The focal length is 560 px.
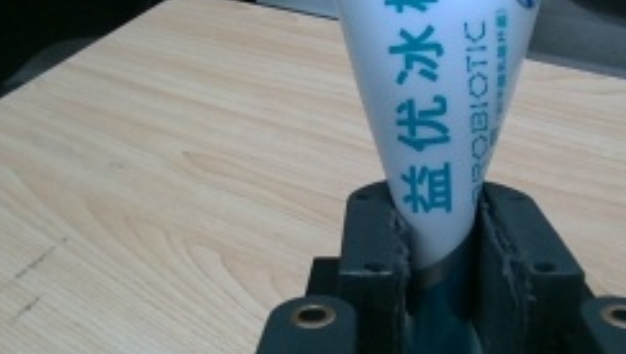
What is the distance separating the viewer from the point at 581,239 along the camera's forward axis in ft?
0.846

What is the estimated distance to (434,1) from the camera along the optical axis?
7.2 cm

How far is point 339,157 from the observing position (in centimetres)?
32.8

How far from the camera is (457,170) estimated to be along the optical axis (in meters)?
0.082

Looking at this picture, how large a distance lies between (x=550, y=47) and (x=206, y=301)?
1.505 metres

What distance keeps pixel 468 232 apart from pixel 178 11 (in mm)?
454

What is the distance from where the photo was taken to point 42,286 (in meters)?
0.283

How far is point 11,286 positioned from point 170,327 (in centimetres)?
8.8

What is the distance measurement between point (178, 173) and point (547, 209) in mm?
207

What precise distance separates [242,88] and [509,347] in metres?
0.337

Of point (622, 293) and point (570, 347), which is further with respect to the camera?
point (622, 293)

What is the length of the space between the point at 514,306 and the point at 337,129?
27.8 cm

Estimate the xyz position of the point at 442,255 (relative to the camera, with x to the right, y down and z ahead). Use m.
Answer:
(0.021, 0.013, 0.088)

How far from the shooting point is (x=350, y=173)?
1.038 feet

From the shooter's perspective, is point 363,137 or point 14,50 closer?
point 363,137

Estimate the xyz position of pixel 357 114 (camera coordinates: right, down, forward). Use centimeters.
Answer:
(3.0, -4.0, 35.8)

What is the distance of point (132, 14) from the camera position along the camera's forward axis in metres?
1.541

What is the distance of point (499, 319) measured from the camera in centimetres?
8.0

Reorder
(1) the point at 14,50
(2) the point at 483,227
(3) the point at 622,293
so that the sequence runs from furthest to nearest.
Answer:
(1) the point at 14,50 > (3) the point at 622,293 > (2) the point at 483,227

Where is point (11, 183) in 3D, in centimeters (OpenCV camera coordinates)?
(-17.1, 0.4, 34.5)

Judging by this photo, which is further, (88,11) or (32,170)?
(88,11)

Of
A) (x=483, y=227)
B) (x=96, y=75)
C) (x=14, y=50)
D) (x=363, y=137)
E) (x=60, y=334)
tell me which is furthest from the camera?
(x=14, y=50)

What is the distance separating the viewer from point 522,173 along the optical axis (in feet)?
0.976
